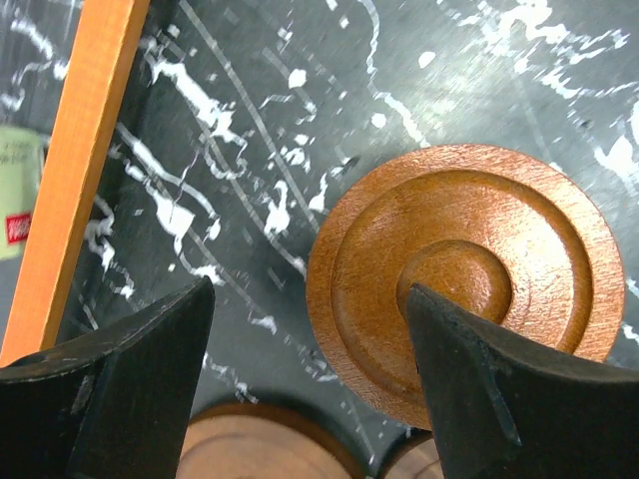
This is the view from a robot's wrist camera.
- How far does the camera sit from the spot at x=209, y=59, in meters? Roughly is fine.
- Roughly 0.16 m from the viewpoint.
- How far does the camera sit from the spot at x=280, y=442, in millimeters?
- Close to 169 mm.
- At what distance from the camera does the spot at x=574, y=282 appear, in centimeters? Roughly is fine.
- 13 cm, roughly.
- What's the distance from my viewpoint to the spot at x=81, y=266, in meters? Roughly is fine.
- I'd estimate 0.19 m.
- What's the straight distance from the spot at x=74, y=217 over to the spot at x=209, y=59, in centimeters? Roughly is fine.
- That's roughly 8 cm.
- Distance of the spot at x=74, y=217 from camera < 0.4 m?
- yes
